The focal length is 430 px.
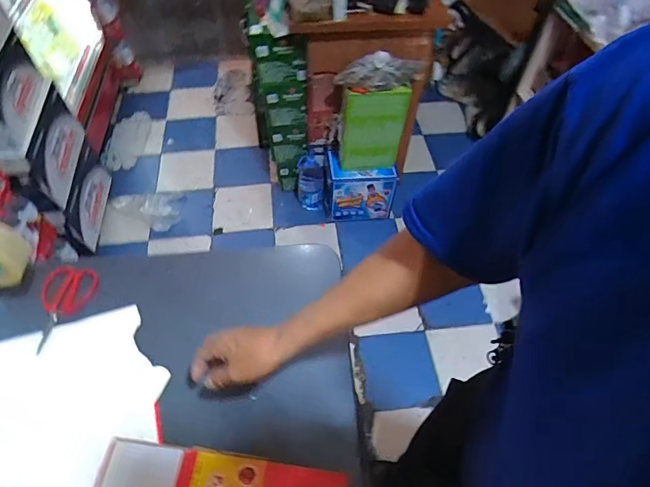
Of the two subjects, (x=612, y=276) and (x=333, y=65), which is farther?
(x=333, y=65)

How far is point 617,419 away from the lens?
237 mm

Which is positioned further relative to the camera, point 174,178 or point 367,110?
point 174,178

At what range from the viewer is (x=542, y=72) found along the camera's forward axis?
59.63 inches

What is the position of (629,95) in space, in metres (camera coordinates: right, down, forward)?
(0.147, -0.072, 0.209)

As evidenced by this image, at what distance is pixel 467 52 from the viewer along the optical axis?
208.6 centimetres

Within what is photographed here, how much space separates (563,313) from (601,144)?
103 millimetres

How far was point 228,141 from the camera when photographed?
214.9cm

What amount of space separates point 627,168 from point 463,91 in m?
2.124

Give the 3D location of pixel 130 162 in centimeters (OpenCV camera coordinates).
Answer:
(-91.6, -38.3, 200.7)

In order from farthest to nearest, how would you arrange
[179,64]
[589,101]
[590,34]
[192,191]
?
[179,64], [192,191], [590,34], [589,101]

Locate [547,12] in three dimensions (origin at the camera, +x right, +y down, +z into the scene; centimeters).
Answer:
(69.2, -72.2, 134.3)

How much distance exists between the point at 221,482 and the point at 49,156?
50.85 inches

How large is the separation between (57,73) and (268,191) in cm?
108.4

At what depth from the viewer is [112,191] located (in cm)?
188.4

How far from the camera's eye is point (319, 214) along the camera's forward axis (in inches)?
69.61

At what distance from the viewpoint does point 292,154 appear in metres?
1.681

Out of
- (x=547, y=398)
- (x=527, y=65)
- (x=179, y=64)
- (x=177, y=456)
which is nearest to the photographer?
(x=547, y=398)

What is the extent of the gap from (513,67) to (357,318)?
1.414 metres

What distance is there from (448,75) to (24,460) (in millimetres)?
2180

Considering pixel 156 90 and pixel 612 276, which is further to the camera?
pixel 156 90

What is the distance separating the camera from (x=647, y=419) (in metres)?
0.223

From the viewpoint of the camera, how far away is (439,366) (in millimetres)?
1365
